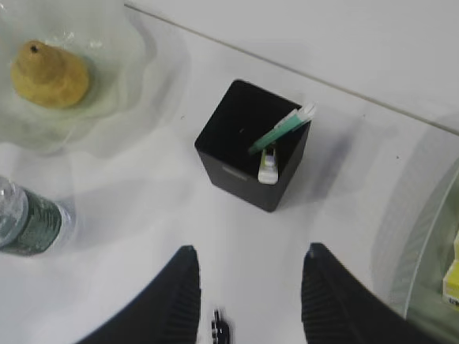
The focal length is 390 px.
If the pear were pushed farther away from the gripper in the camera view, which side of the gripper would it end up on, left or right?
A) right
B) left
B)
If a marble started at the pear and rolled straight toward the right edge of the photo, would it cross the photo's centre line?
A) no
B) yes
B)
